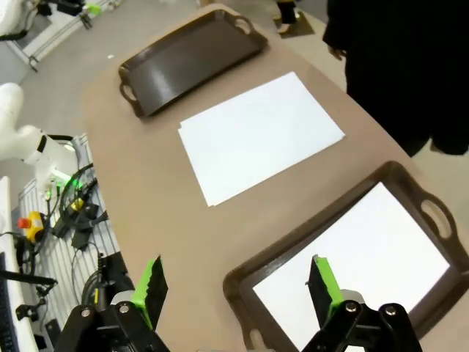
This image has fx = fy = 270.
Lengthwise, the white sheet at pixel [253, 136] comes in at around 301 mm.
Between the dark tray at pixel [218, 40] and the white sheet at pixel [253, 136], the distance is 359 mm.
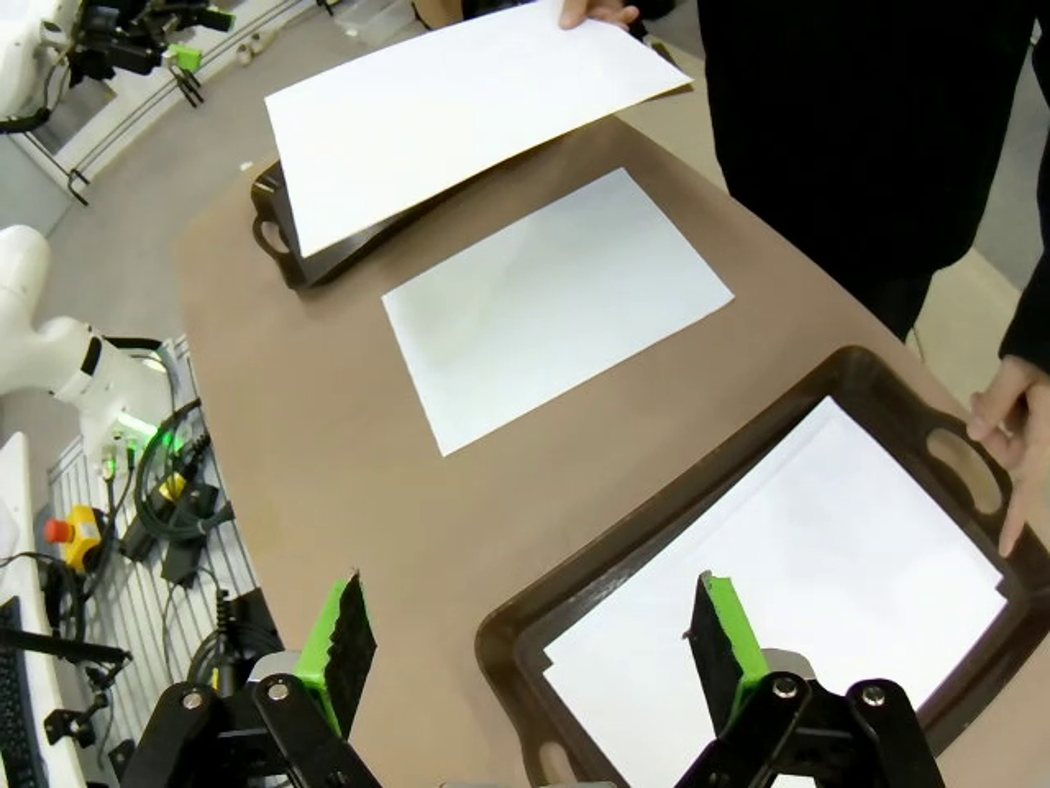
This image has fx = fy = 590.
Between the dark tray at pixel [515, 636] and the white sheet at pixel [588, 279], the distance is 326 mm.
